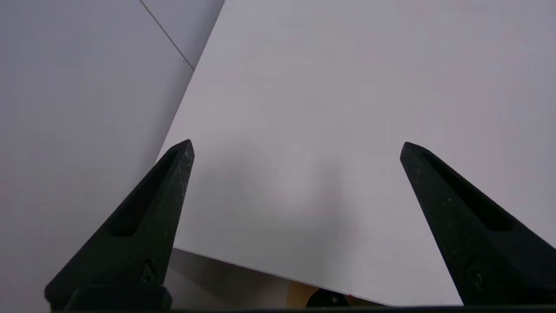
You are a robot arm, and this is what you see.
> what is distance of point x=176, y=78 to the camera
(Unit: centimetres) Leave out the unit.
30.4
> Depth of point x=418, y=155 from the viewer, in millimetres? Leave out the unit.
110
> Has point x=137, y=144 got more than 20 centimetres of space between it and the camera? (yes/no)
yes
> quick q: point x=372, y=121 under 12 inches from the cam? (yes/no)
yes
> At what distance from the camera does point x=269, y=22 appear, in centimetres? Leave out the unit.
31.7
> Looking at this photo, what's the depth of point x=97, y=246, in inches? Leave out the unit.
2.7
